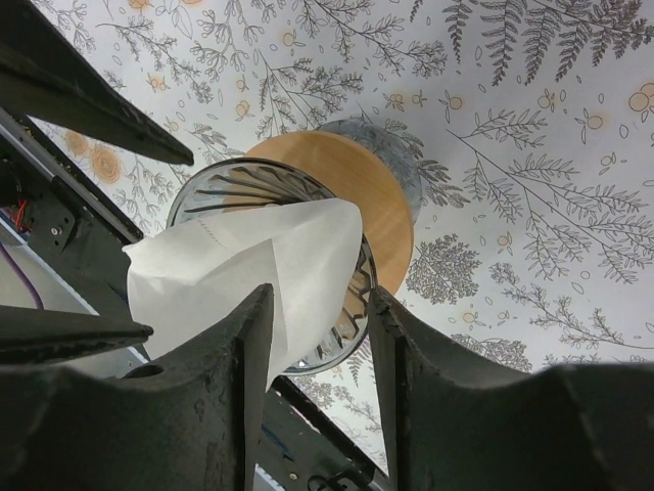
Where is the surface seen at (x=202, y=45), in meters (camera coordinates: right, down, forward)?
(-0.101, -0.166, 0.329)

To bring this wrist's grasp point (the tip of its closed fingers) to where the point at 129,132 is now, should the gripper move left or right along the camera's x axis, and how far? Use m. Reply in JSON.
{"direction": "left", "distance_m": 0.056}

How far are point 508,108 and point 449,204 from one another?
77 mm

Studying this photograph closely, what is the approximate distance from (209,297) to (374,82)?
8.00 inches

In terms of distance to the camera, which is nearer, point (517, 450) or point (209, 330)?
point (517, 450)

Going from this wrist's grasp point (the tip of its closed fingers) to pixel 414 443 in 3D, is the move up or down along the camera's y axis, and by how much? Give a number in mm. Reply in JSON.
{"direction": "down", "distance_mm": 18}

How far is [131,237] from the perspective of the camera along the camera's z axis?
0.443 m

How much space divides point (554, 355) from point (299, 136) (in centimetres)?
26.7

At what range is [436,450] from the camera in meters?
0.061

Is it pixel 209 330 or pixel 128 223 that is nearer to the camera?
pixel 209 330

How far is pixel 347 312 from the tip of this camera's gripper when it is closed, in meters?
0.038

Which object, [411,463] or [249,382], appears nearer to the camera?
[411,463]

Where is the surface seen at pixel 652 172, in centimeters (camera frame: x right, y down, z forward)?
(21.0, -4.8, 25.4)

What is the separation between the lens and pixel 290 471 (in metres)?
0.471

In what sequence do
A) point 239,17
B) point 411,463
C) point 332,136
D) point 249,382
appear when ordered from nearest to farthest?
point 411,463 < point 249,382 < point 332,136 < point 239,17

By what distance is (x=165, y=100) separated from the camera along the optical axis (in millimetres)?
360

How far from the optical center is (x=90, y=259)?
462 mm

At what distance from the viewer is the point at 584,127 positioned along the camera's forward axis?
0.848 feet

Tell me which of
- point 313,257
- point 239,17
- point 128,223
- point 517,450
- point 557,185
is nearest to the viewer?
point 517,450

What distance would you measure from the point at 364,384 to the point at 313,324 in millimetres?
257

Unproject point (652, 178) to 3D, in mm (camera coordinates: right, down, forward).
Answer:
(211, -44, 255)

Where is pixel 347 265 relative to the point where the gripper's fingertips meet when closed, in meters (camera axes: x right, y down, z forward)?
(0.011, -0.010, 0.006)

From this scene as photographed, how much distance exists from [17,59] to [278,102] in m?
0.251

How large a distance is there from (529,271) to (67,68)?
0.306m

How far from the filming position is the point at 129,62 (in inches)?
14.13

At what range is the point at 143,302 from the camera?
0.184 metres

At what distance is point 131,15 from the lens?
13.45 inches
